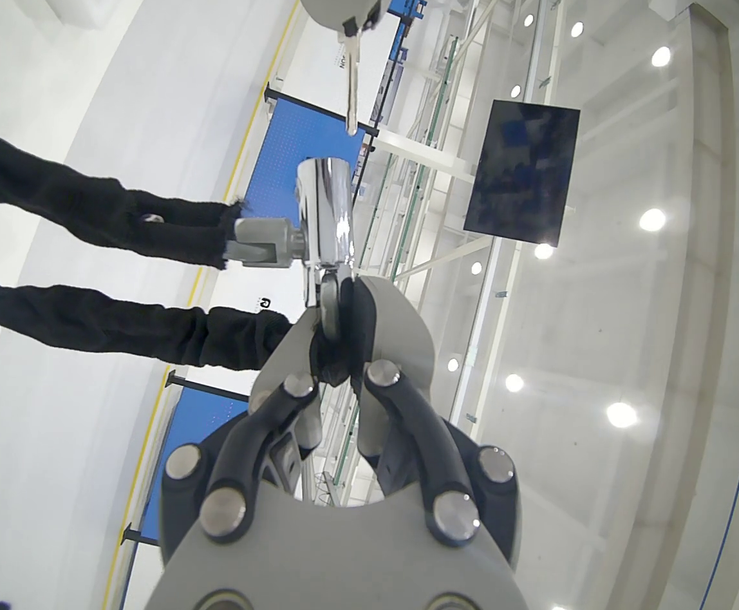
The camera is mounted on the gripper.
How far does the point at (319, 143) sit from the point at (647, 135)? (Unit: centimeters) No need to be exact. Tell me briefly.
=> About 390 centimeters.
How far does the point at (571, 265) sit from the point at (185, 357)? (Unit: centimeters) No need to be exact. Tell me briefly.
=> About 455 centimeters.
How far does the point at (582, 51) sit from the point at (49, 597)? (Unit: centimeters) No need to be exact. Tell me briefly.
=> About 716 centimeters.
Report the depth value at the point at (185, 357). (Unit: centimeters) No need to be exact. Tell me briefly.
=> Around 16 centimeters.
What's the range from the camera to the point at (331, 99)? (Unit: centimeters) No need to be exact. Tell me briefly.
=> 275 centimeters or so.
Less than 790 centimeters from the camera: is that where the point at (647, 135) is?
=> yes
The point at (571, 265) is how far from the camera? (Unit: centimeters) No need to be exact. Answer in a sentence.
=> The point at (571, 265) sits about 385 centimeters away.
